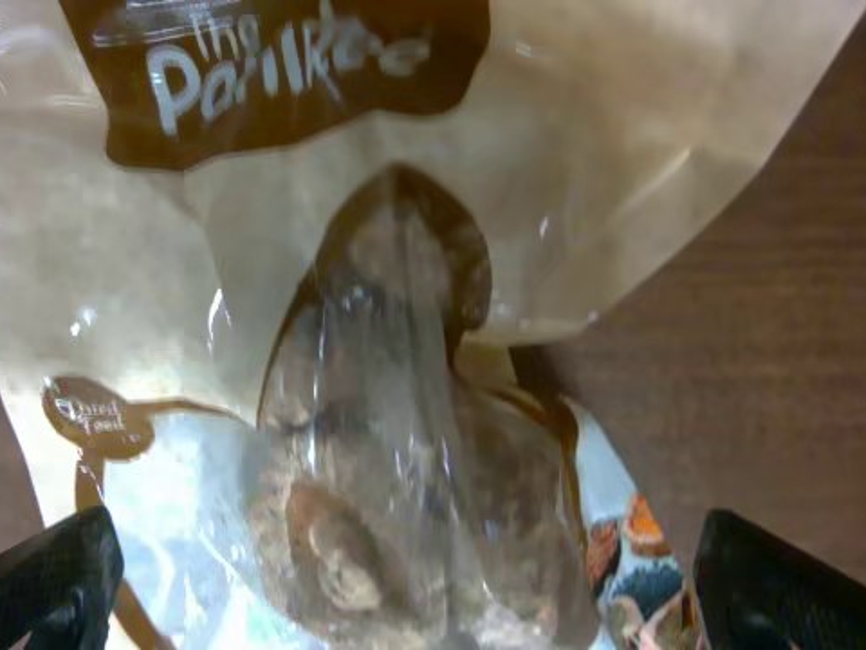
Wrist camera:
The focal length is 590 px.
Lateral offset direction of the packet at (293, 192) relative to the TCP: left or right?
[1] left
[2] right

1

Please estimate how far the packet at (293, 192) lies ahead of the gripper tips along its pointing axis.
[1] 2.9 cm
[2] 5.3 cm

1

